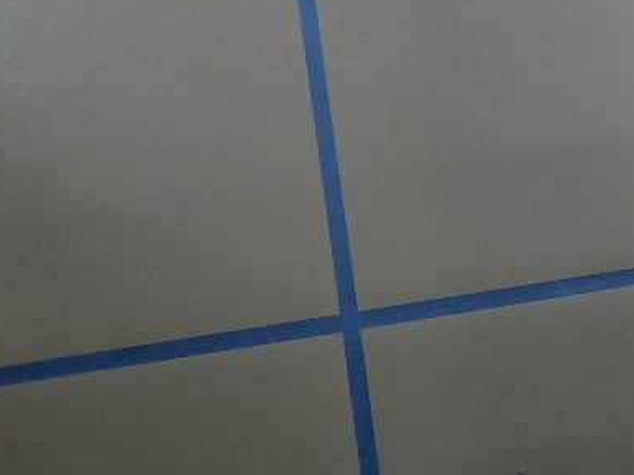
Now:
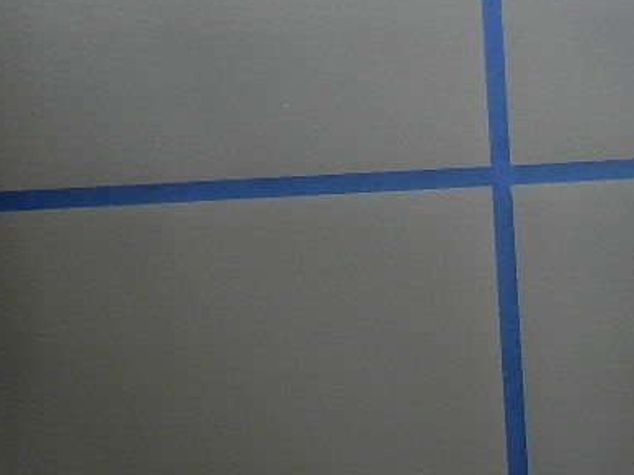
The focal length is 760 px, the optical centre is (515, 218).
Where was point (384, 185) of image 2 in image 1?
[240, 342]
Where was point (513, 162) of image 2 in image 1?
[361, 308]
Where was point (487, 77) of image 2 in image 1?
[331, 232]
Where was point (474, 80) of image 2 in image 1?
[319, 237]
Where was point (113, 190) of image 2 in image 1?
out of view
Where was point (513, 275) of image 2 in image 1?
[368, 413]
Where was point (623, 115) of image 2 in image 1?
[458, 254]
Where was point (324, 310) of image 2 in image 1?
[190, 468]
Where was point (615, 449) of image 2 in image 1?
out of view
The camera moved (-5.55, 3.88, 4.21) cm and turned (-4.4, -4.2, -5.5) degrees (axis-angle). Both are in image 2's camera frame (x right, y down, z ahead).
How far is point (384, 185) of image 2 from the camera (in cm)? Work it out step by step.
In image 1: (240, 342)
Lens distortion: small
With the camera's turn undone = (240, 342) rotated by (4.4, 4.2, 5.5) degrees = (296, 257)
Parallax in x = 296 − 384 = -88 px
Pixels from centre = 296 − 515 = -219 px
Depth = (focal length × move right − pixels from centre × move ahead) ÷ parallax = (760 × (-5.55) − (-219) × 4.21) ÷ (-88) = (-4218 − (-921.99)) ÷ (-88) = -3296.01 ÷ (-88) = 37.5 cm
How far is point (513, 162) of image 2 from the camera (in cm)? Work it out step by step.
In image 1: (361, 308)
Lens distortion: small
With the camera's turn undone = (361, 308) rotated by (4.4, 4.2, 5.5) degrees = (414, 236)
Parallax in x = 414 − 513 = -99 px
Pixels from centre = 414 − 515 = -101 px
Depth = (focal length × move right − pixels from centre × move ahead) ÷ parallax = (760 × (-5.55) − (-101) × 4.21) ÷ (-99) = (-4218 − (-425.21)) ÷ (-99) = -3792.79 ÷ (-99) = 38.3 cm
